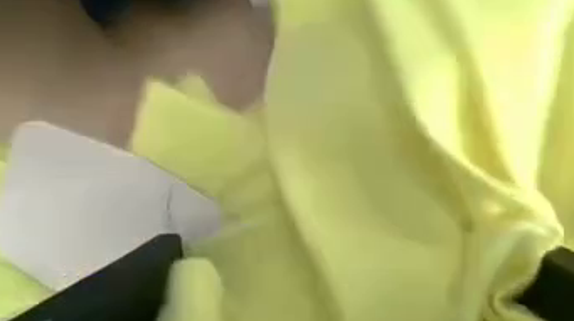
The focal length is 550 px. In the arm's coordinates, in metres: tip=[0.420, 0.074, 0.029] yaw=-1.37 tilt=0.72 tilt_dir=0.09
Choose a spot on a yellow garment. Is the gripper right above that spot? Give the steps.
Yellow garment: pixel (396, 197)
Spot straight below the gripper: (363, 256)
Offset right in the image: about 0.003 m
Offset up in the image: about 0.008 m
Image right, in the arm's axes = (cos(yaw), sin(yaw)) = (cos(-1.37), sin(-1.37)) = (0.199, -0.980)
Image up, in the arm's axes = (-sin(yaw), cos(yaw)) = (0.980, 0.199)
Move = offset right * image right + offset up * image up = 0.003 * (0.199, -0.980) + 0.008 * (0.980, 0.199) = (0.008, -0.001) m
Goal = tip + move = (0.420, 0.074) + (0.008, -0.001) = (0.428, 0.073) m
Length of the move = sqrt(0.008^2 + (-0.001)^2) = 0.008 m
Lined up (within 0.02 m)? 0.008 < 0.02, so yes
